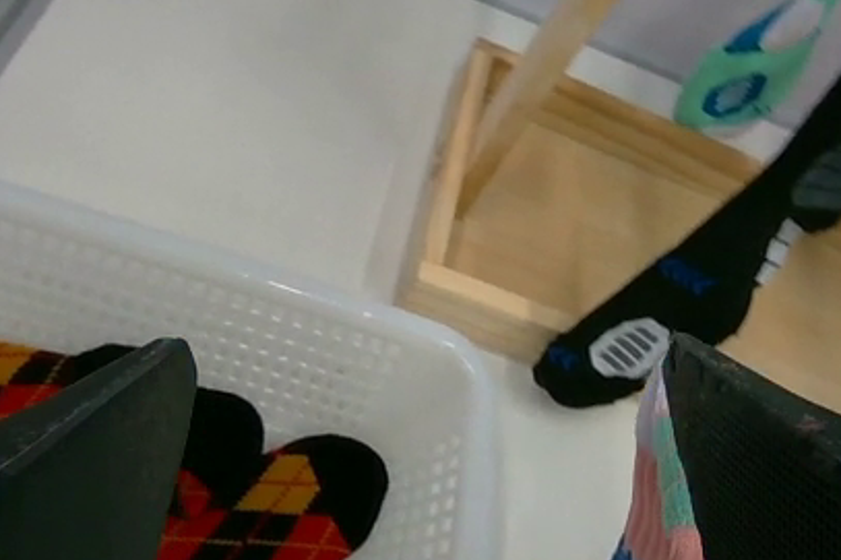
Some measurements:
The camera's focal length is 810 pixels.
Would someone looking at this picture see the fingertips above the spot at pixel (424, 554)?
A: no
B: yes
B: yes
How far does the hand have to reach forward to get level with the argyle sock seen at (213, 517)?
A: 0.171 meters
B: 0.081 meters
B: 0.081 meters
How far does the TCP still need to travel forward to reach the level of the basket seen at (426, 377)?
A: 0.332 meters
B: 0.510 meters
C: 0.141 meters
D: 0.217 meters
C: 0.141 meters
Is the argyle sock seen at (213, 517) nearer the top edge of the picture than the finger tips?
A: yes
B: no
B: no
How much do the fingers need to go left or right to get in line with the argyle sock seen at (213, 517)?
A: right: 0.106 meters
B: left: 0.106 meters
B: left: 0.106 meters
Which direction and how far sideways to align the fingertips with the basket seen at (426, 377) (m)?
right: 0.003 meters
